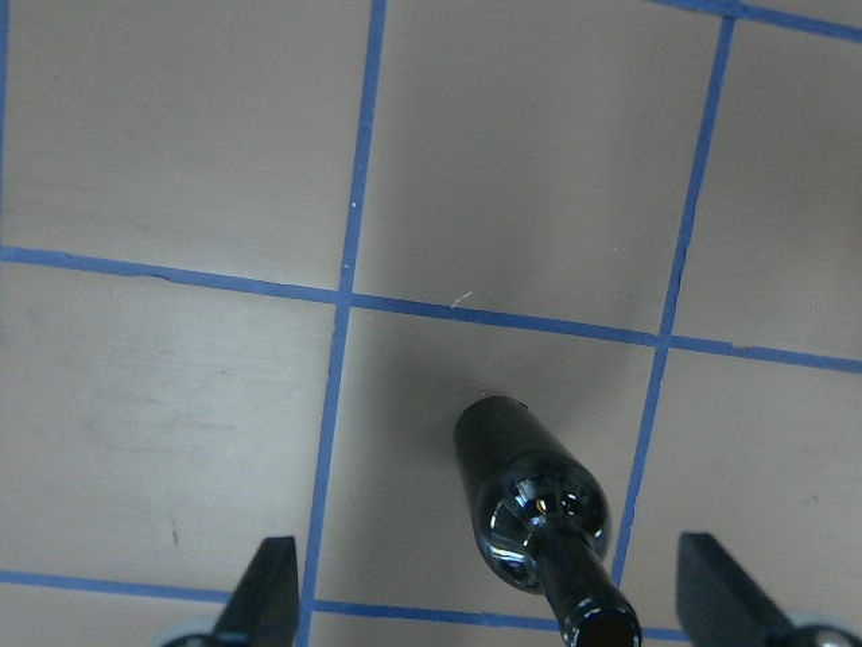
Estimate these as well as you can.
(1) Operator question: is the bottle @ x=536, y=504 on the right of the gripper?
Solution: yes
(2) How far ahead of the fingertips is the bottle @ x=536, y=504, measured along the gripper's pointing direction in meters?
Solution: 0.143 meters
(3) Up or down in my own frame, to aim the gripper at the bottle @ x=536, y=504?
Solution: down
